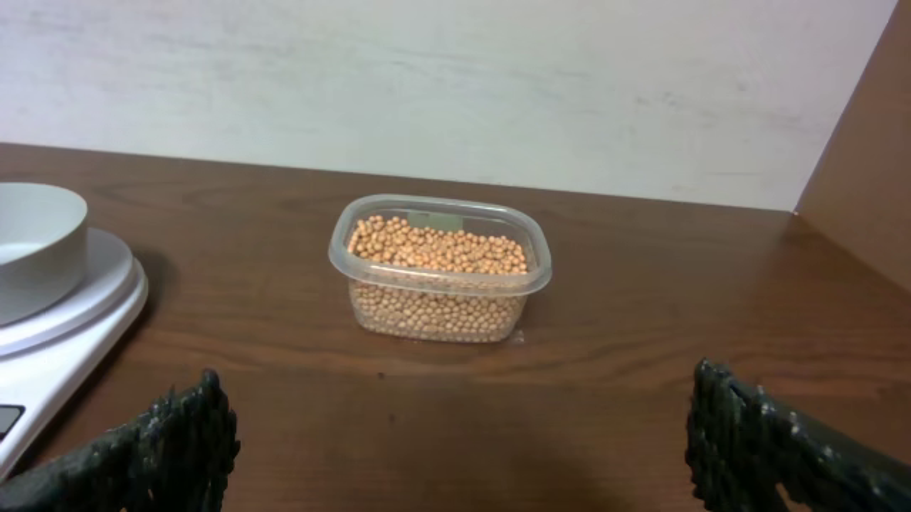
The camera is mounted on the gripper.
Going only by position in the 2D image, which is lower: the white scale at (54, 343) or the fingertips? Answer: the fingertips
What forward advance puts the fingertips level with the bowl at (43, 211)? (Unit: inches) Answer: 8.8 inches
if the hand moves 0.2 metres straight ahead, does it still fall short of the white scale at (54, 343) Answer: no
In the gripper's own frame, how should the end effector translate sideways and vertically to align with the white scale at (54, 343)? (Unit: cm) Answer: left by 23.9 centimetres, then down by 9.2 centimetres
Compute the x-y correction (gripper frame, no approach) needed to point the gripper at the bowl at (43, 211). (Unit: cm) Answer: left by 28.1 centimetres, then down by 3.2 centimetres
